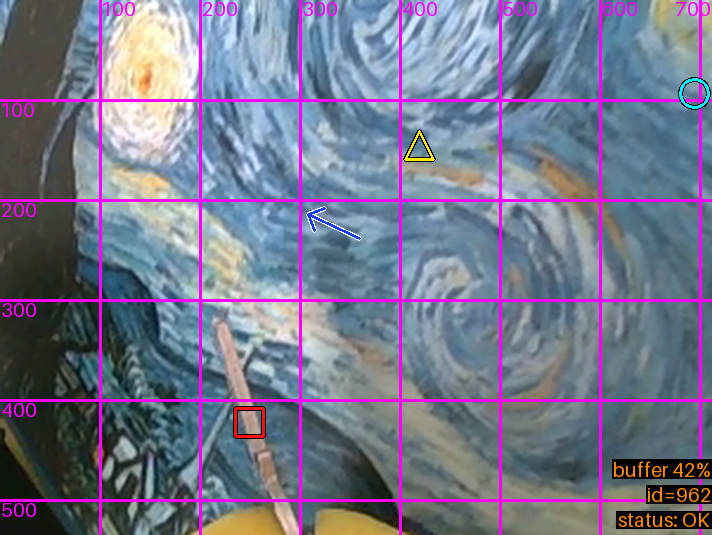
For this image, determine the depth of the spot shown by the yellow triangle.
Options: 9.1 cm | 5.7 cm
9.1 cm

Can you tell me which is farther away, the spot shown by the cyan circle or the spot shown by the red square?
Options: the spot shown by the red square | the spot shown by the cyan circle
the spot shown by the red square

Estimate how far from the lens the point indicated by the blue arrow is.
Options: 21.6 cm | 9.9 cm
9.9 cm

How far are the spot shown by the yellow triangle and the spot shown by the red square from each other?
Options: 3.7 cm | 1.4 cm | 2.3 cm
3.7 cm

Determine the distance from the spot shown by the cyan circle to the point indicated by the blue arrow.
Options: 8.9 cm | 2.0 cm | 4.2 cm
4.2 cm

